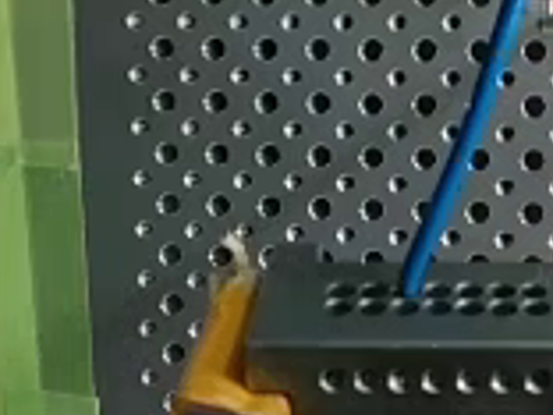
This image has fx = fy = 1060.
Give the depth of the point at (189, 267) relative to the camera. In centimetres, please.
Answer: 42.4
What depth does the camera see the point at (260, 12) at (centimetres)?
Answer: 39.6
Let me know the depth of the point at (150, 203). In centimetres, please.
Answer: 42.3
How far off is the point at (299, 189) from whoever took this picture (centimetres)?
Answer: 40.6
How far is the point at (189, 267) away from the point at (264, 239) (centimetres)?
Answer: 3.2
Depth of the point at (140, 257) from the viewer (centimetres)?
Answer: 42.8
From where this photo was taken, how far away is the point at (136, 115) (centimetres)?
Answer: 41.7
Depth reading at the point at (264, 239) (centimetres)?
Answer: 41.4
